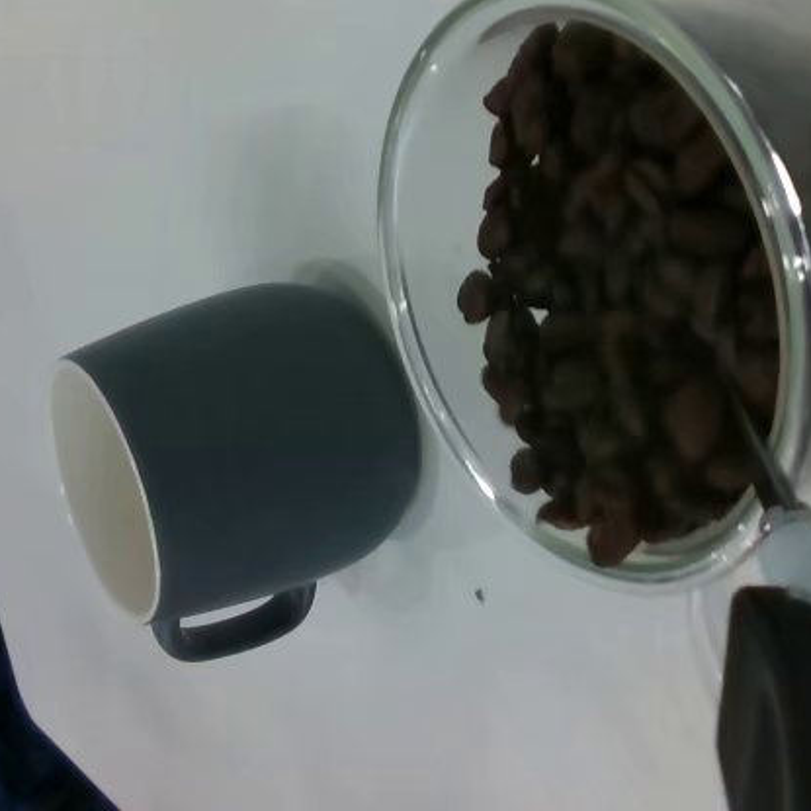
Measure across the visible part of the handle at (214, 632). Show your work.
Real size: about 5.3 cm
Endpoints: (160, 646), (309, 610)
Apparent size = sqrt((309 - 160)^2 + (646 - 610)^2) = 153 px
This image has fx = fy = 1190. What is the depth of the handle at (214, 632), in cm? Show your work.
Distance = focal length * real size / apparent size = 1190 * 5.3 / 153 = 41.2 cm
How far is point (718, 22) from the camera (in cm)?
22.2
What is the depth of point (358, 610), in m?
0.410
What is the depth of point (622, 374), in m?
0.165
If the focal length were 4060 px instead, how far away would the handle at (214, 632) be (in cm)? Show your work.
Distance = focal length * real size / apparent size = 4060 * 5.3 / 153 = 140.6 cm
